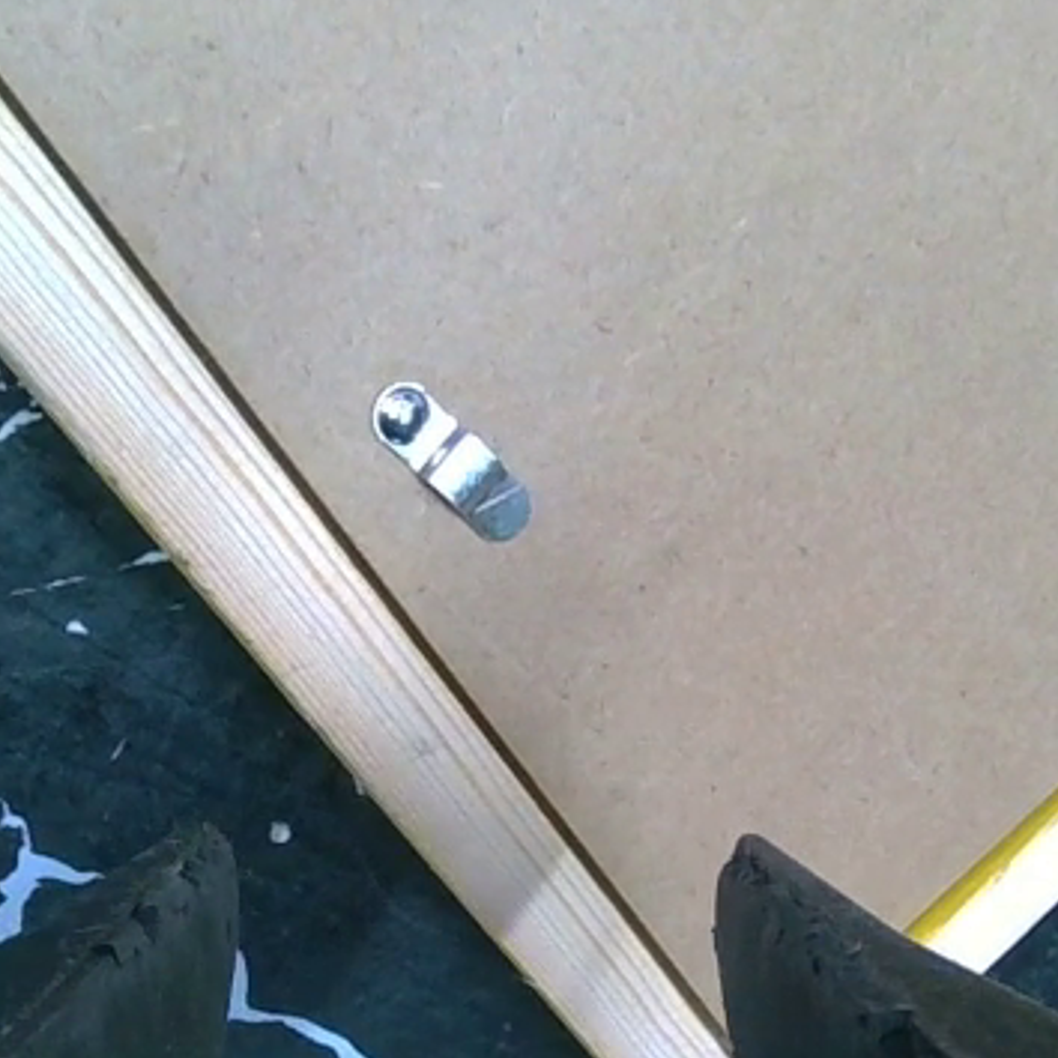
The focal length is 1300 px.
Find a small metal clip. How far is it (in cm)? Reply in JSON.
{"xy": [422, 431], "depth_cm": 15.2}
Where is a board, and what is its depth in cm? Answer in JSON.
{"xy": [907, 276], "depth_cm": 17.0}
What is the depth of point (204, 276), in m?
0.137
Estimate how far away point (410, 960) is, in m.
0.190
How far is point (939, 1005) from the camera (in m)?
0.092
